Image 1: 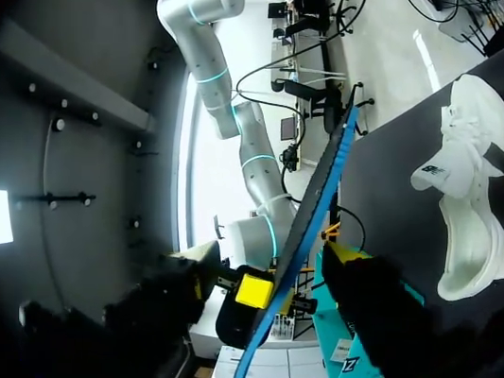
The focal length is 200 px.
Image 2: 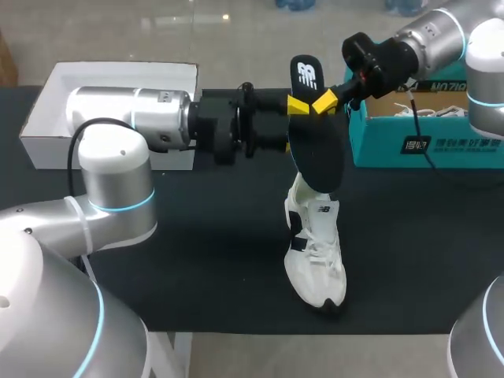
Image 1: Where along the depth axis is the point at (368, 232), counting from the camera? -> ~0.55 meters.
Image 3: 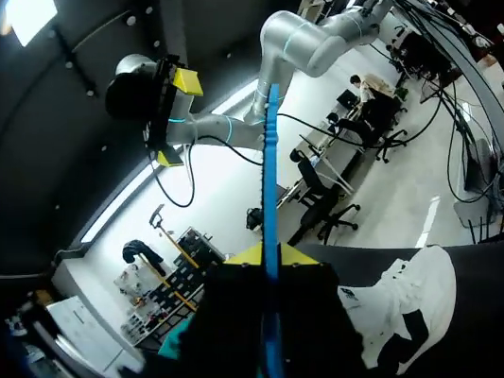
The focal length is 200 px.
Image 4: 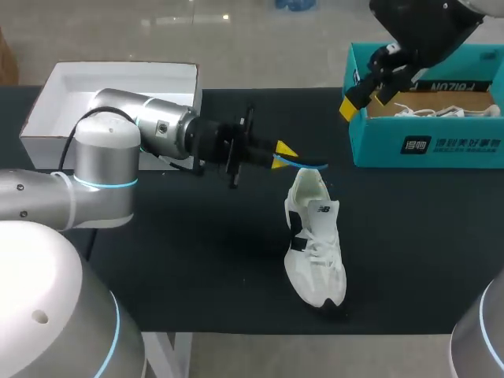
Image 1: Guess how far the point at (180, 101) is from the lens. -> ~2.92 meters.
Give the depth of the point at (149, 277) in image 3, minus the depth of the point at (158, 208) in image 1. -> -0.45 meters.
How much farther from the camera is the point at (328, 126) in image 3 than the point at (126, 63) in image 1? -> 1.31 meters.
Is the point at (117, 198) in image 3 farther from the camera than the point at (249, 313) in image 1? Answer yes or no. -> Yes.
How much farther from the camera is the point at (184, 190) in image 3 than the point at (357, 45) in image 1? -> 1.35 meters.
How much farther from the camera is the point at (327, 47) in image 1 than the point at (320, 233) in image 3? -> 0.38 meters.
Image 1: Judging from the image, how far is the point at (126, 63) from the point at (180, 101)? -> ~1.20 meters.
